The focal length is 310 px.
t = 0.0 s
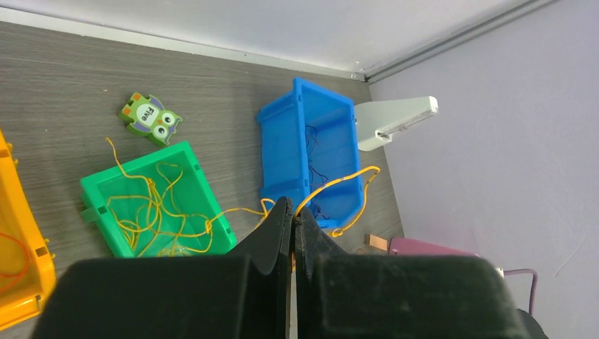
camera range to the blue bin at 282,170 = 49.7 centimetres
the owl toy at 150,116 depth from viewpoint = 40.4 centimetres
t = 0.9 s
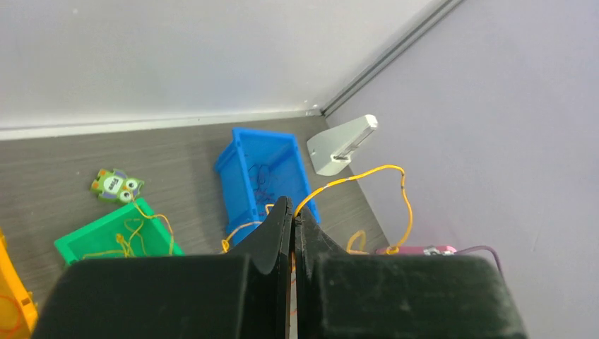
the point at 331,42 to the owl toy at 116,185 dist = 51.3 centimetres
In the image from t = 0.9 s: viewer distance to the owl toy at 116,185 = 50.3 centimetres
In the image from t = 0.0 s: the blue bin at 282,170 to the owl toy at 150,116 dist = 20.7 centimetres
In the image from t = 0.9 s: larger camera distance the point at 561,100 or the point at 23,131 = the point at 561,100
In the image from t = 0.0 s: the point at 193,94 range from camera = 47.6 centimetres
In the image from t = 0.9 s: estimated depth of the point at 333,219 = 79.8 centimetres
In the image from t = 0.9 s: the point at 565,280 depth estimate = 66.9 centimetres
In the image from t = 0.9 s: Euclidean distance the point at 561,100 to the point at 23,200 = 97.3 centimetres
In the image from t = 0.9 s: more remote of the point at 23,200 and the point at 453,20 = the point at 453,20
